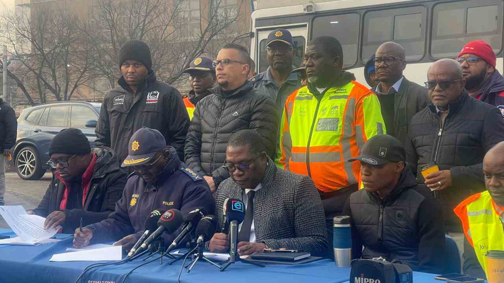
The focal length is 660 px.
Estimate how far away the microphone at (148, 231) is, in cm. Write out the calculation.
Edges: (157, 209), (131, 257)
True size across the line of sight ≈ 34.2 cm
Size in pixels = √((157 − 131)² + (257 − 209)²) = 55 px
Depth = focal length × true size / size in pixels = 660 × 34.2 / 55 = 410.4 cm
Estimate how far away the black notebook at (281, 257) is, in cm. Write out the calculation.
Edges: (251, 255), (308, 257)
True size across the line of sight ≈ 34.2 cm
Size in pixels = √((308 − 251)² + (257 − 255)²) = 57 px
Depth = focal length × true size / size in pixels = 660 × 34.2 / 57 = 396.0 cm
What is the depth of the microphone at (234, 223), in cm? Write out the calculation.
Edges: (235, 198), (235, 262)
True size across the line of sight ≈ 37.0 cm
Size in pixels = 262 − 198 = 64 px
Depth = focal length × true size / size in pixels = 660 × 37.0 / 64 = 381.6 cm
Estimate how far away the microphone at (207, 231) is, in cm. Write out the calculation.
Edges: (205, 215), (205, 242)
True size across the line of sight ≈ 16.0 cm
Size in pixels = 242 − 215 = 27 px
Depth = focal length × true size / size in pixels = 660 × 16.0 / 27 = 391.1 cm
